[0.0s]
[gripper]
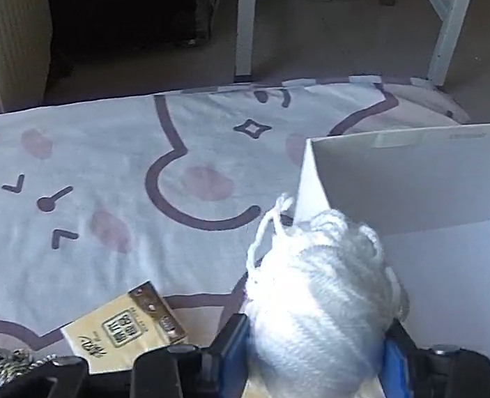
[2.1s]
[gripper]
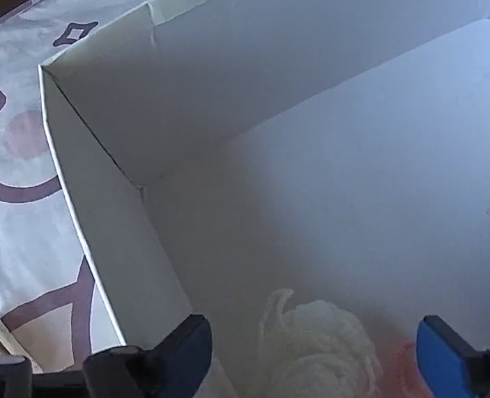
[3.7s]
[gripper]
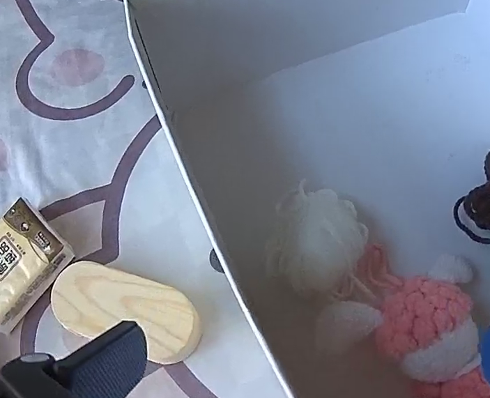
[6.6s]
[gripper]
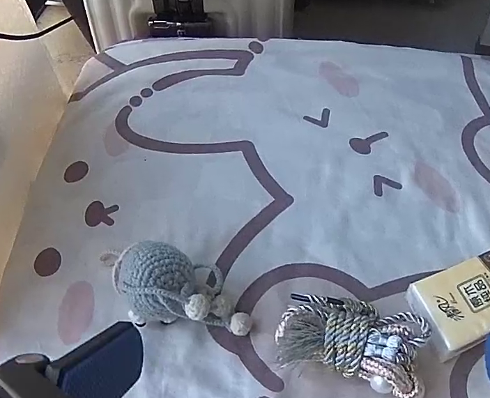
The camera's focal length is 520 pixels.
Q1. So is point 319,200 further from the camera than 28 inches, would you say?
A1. nope

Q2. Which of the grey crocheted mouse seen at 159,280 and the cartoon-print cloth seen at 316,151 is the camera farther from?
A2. the cartoon-print cloth

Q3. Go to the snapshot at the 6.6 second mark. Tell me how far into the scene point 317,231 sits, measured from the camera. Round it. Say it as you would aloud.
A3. fifteen inches

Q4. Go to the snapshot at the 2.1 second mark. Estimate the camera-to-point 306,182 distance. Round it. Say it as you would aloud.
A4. eleven inches

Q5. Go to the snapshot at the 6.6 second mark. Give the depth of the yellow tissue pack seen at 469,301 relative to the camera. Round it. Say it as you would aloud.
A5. twelve inches

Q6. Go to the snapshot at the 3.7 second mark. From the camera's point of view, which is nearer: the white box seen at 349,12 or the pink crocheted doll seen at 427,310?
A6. the pink crocheted doll

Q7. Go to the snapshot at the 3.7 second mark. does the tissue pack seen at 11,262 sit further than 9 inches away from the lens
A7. yep

